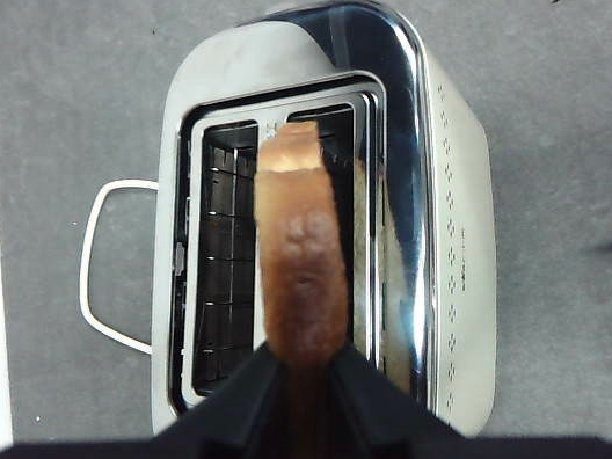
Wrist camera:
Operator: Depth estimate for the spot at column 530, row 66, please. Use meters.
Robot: 0.379 m or so.
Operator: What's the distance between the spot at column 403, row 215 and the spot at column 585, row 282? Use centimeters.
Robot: Close to 19.3 cm.
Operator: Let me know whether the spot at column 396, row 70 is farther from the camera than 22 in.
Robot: No.
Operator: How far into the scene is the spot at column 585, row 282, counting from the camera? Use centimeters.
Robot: The camera is 35.0 cm from the spot at column 585, row 282.
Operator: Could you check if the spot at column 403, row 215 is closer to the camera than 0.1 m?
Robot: No.
